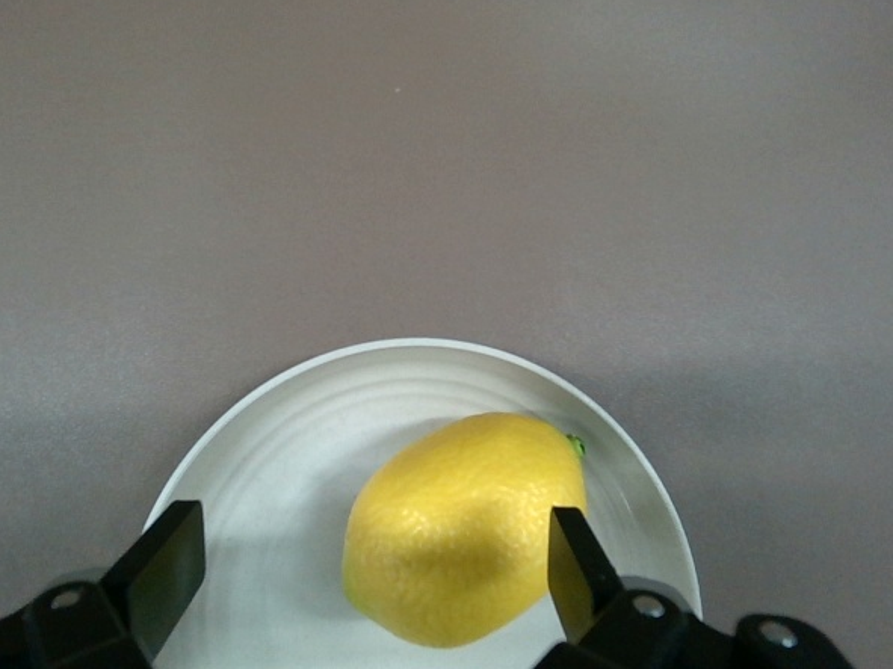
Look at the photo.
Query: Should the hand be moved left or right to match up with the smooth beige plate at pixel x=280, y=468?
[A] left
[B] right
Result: A
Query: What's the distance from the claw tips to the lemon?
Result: 1.9 centimeters
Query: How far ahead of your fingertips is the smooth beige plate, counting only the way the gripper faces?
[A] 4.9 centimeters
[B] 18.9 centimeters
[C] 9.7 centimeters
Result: A
